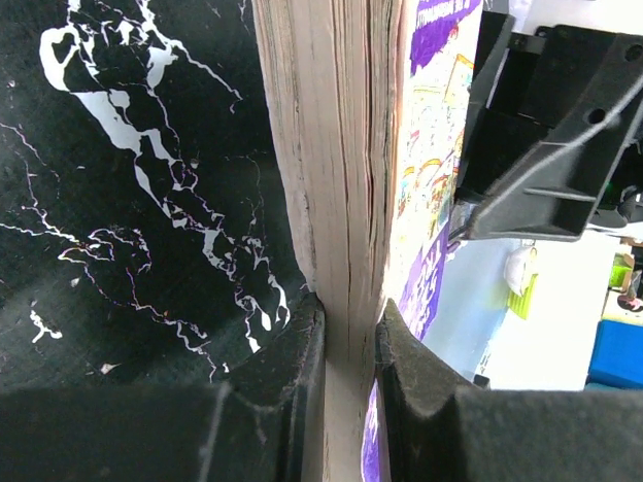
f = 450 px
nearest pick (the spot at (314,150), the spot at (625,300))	the spot at (314,150)
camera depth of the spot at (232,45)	8.6 inches
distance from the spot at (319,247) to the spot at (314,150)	1.1 inches
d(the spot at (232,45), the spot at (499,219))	6.0 inches
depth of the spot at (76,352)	7.4 inches
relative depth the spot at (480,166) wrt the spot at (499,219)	2.3 inches
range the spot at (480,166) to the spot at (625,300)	114.4 inches
